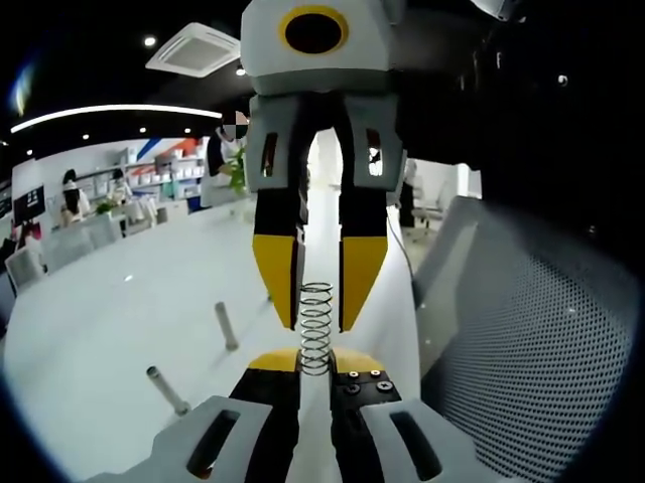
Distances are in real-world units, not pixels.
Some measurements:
range the spot at pixel <462, 335> to the spot at pixel <463, 292>: 5.4 cm
range the spot at pixel <435, 169> to the spot at pixel <344, 408>: 416.7 cm
range the spot at pixel <365, 184> to the spot at pixel <152, 282>: 46.0 cm
